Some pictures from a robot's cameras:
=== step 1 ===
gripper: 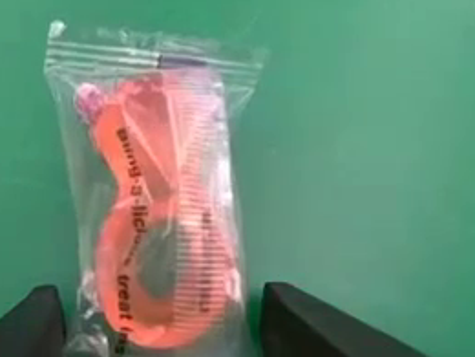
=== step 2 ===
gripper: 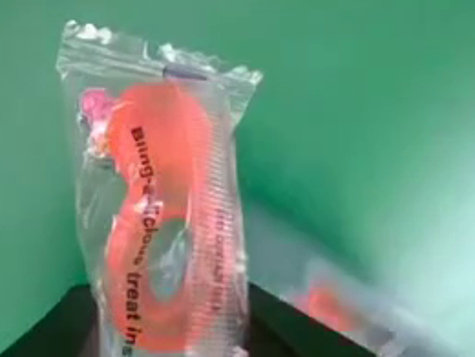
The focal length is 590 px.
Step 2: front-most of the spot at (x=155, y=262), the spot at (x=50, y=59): spot at (x=155, y=262)
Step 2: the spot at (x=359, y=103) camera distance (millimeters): 229
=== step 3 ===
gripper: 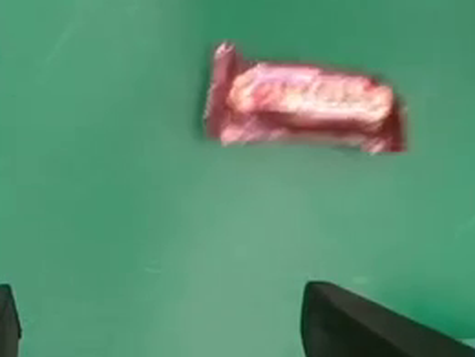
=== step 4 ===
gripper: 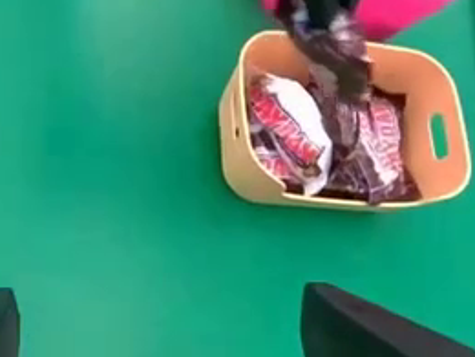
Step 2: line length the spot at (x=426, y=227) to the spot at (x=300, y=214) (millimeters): 64
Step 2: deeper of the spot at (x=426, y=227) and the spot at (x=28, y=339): spot at (x=426, y=227)
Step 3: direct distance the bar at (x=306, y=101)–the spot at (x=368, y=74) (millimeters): 37
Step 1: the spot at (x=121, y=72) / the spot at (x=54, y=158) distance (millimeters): 22
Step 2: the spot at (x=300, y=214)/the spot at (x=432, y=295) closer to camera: spot at (x=300, y=214)
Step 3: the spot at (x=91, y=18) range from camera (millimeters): 287
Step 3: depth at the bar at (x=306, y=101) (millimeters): 296
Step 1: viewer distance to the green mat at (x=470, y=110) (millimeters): 137
